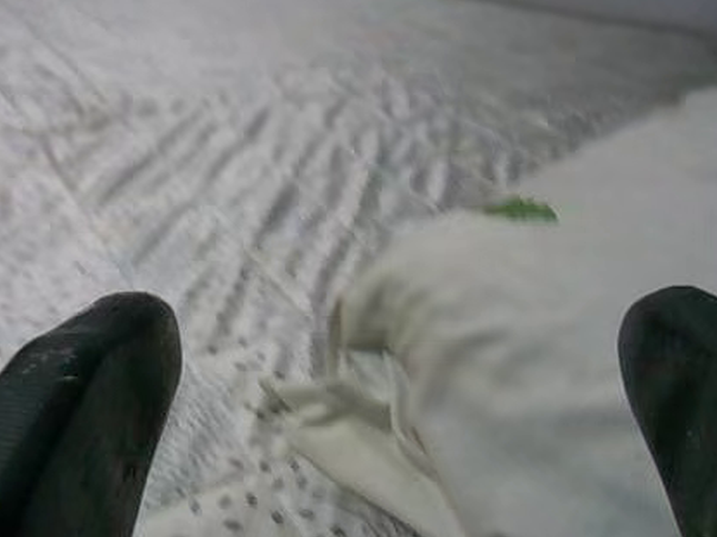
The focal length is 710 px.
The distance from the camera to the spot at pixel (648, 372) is 4 inches.
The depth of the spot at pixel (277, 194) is 26 inches.
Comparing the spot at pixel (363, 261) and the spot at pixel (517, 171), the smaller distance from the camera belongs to the spot at pixel (363, 261).
